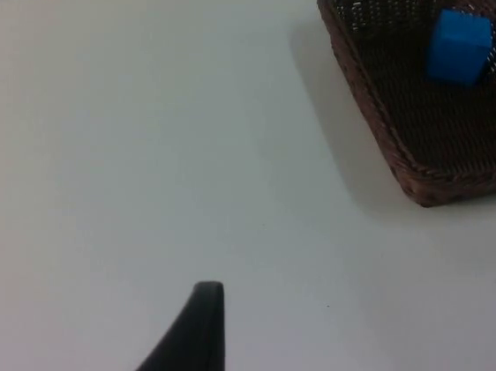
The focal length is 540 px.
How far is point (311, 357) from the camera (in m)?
0.398
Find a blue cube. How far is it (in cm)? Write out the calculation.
Position in the image: (460, 46)
Edges: (453, 82), (467, 13)
Size in the image = sqrt((467 - 453)**2 + (82 - 13)**2) = 70 px
Real size ~ 6.9 cm
Distance = focal length * real size / size in the image = 540 * 6.9 / 70 = 53.2 cm
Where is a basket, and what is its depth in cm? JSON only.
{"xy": [364, 90], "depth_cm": 48.6}
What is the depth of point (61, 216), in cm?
48.4
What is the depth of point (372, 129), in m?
0.516
